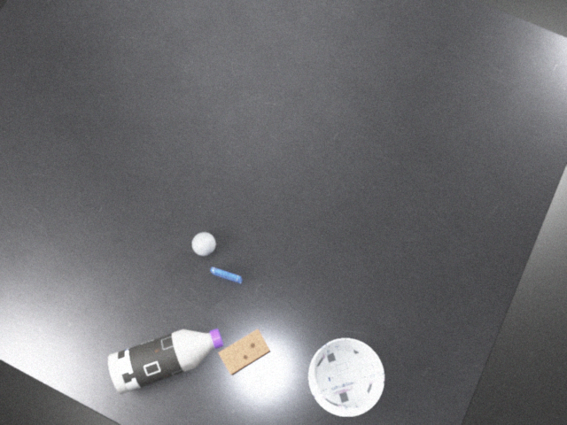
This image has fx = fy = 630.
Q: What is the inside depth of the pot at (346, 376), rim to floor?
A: approximately 0.053 meters
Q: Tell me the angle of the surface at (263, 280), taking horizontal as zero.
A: approximately 0 deg
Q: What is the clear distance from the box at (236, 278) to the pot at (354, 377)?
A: approximately 0.173 meters
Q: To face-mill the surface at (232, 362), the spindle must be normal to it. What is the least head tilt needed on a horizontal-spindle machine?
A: approximately 90 deg
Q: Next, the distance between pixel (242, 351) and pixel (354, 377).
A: approximately 0.192 meters
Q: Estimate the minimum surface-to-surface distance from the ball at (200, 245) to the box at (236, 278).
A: approximately 0.026 meters
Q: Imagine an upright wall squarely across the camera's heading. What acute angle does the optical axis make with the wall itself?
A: approximately 16 deg
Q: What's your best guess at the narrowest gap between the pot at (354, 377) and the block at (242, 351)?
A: approximately 0.067 meters
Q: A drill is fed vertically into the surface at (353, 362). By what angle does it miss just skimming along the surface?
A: approximately 90 deg
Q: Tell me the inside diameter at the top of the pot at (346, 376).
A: approximately 0.114 meters
